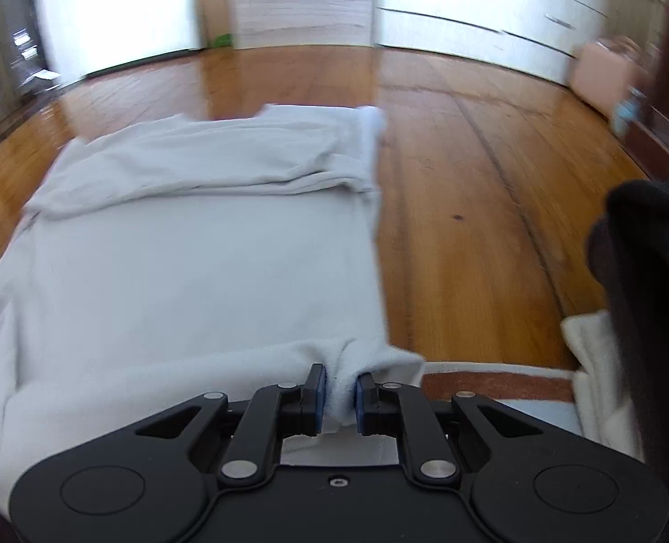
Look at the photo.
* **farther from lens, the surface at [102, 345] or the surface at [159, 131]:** surface at [159, 131]
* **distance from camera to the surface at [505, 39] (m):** 0.885
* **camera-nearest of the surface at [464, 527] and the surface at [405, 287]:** surface at [464, 527]
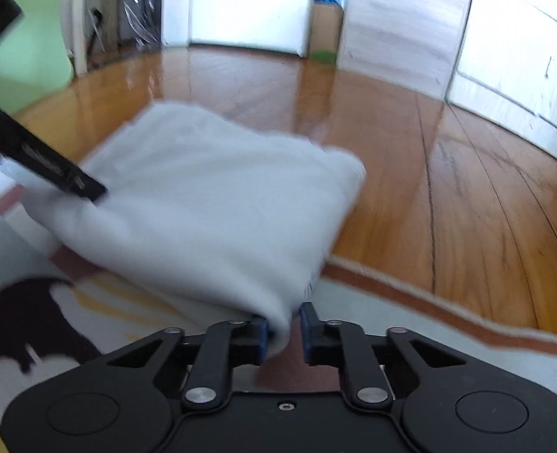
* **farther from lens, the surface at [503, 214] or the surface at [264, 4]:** surface at [264, 4]
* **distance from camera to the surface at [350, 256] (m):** 0.244
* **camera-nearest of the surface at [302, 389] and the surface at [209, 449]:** surface at [209, 449]
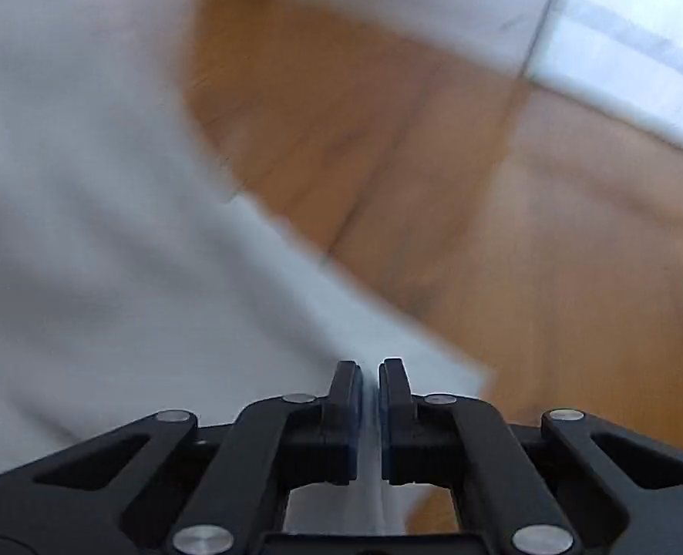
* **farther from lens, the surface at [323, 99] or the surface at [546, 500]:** surface at [323, 99]
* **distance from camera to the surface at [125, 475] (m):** 0.071
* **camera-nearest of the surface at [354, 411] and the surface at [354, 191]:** surface at [354, 411]
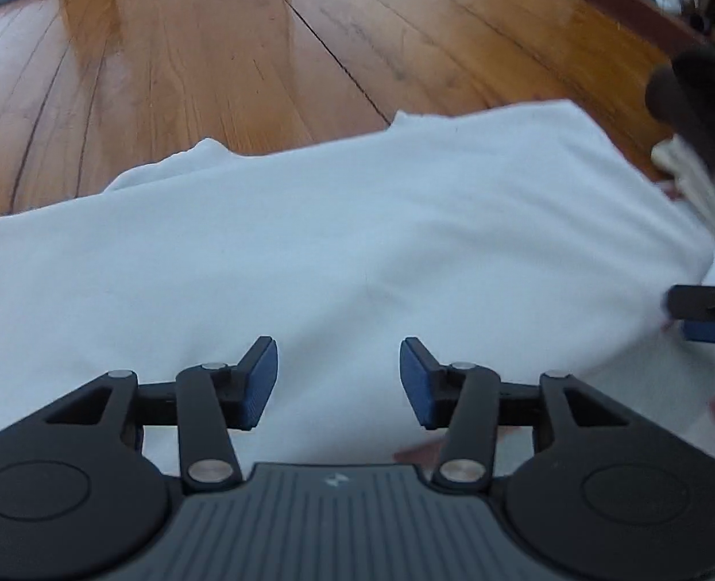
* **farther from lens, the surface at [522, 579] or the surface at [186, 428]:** surface at [186, 428]
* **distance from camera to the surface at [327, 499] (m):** 0.060
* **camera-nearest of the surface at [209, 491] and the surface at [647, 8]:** surface at [209, 491]
